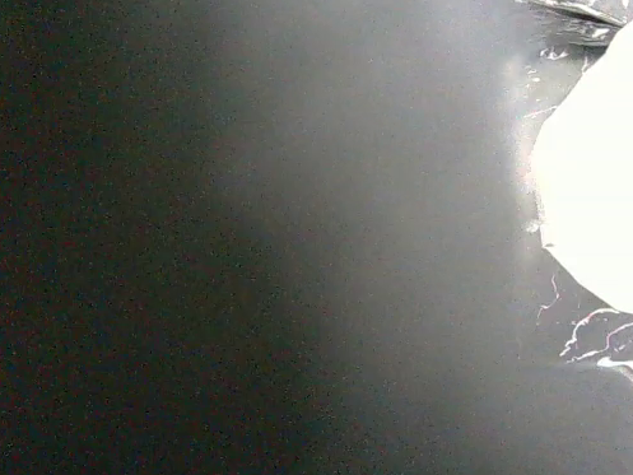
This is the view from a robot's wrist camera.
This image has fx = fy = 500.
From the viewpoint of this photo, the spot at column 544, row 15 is 28 cm away.
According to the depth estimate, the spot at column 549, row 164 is 25 cm from the camera.
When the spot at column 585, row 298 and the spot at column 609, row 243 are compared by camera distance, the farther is the spot at column 585, row 298.
